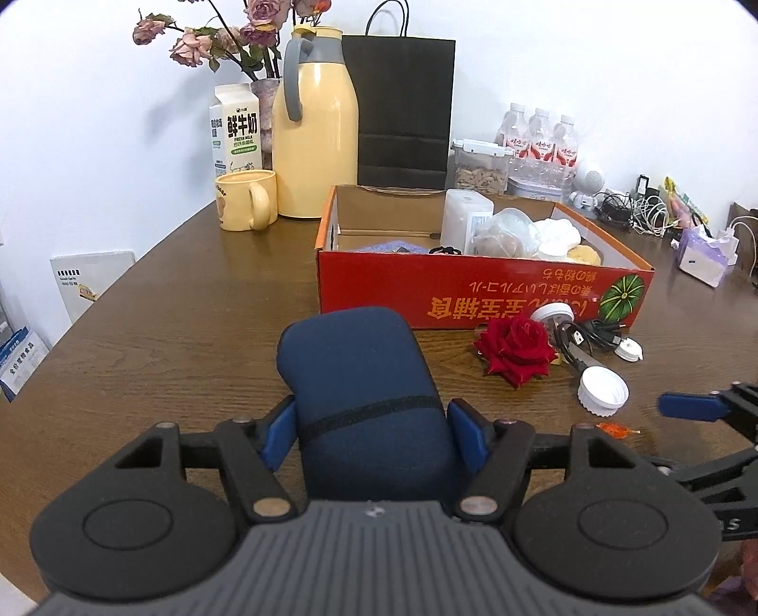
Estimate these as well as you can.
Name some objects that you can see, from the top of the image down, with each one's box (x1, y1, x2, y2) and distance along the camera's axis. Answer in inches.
- yellow thermos jug: [272, 25, 358, 218], 18.0 in
- black paper bag: [343, 36, 455, 190], 21.7 in
- flower vase: [250, 78, 280, 170], 20.8 in
- milk carton: [209, 84, 262, 177], 20.0 in
- plastic water bottle: [495, 103, 529, 158], 26.2 in
- plastic water bottle: [528, 108, 555, 162], 25.8 in
- plastic water bottle: [552, 115, 579, 187], 25.8 in
- clear plastic food container: [452, 139, 514, 194], 24.2 in
- yellow mug: [216, 170, 278, 231], 18.3 in
- red cardboard box: [316, 186, 654, 329], 10.9 in
- white plastic cap: [537, 242, 568, 262], 12.6 in
- white plastic cap: [530, 302, 574, 322], 10.6 in
- red rose flower: [474, 315, 557, 388], 9.6 in
- white plastic cap: [578, 366, 629, 417], 8.6 in

